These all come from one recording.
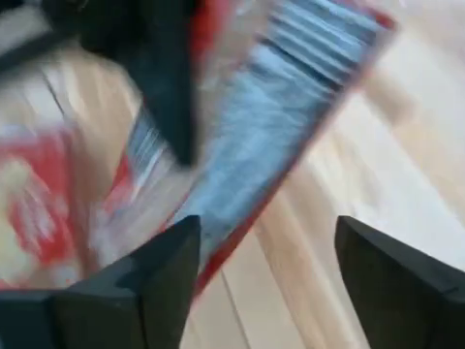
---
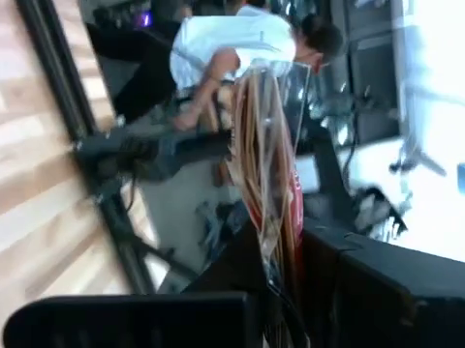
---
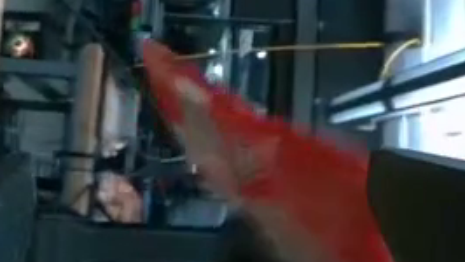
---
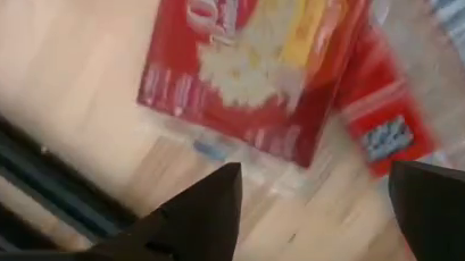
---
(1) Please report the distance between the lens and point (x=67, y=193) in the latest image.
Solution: Approx. 22.9 cm.
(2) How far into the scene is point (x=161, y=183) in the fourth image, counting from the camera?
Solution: Approx. 22.2 cm.
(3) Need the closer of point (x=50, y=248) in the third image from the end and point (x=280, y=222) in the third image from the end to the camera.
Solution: Point (x=280, y=222) in the third image from the end.
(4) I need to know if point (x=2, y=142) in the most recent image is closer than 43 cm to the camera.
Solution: Yes.
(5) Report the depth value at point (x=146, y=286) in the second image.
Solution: Approx. 74.5 cm.
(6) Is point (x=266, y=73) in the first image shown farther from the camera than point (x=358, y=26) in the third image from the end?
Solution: No.
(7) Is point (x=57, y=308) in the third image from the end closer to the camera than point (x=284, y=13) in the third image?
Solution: Yes.
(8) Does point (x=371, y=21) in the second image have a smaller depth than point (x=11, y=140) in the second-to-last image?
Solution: No.
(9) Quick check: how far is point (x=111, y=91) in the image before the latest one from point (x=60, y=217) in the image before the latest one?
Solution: Approx. 156.1 cm.
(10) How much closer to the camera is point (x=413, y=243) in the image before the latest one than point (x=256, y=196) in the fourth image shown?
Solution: 11.3 cm.
